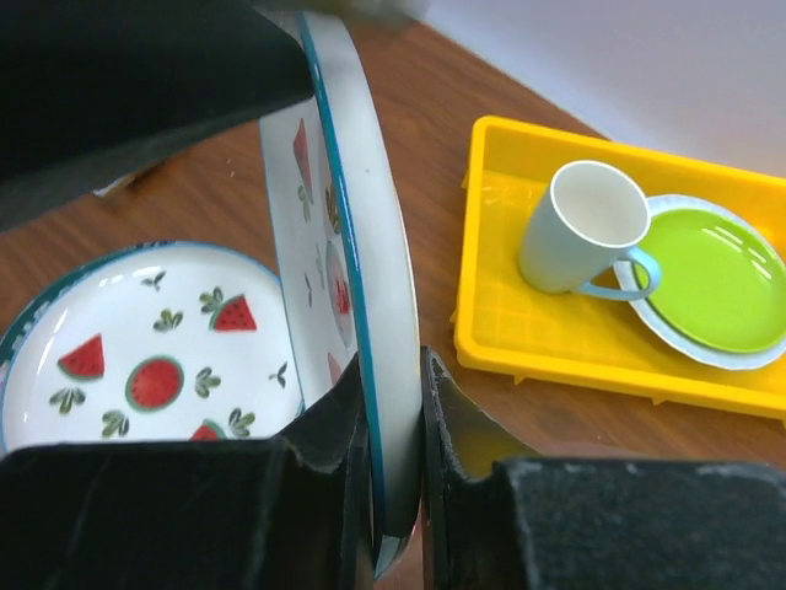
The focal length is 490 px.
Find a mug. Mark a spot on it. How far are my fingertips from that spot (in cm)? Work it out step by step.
Where the fingertips would meet: pixel (398, 360), depth: about 14.9 cm
Mug: pixel (591, 218), depth: about 40.6 cm
Ahead = object depth - fingertip depth = 40.6 - 14.9 = 25.7 cm
Right of the fingertips: about 16.1 cm
Down from the fingertips: about -8.9 cm
Straight-line distance = sqrt(ahead^2 + right^2 + down^2) = sqrt(25.7^2 + 16.1^2 + (-8.9)^2) = 31.6 cm
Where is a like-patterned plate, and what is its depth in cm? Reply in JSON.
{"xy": [160, 343], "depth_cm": 35.2}
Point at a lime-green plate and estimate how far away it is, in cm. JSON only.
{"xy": [721, 291], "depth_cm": 44.0}
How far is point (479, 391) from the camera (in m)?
0.41
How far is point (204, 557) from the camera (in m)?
0.03
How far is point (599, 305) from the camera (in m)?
0.45
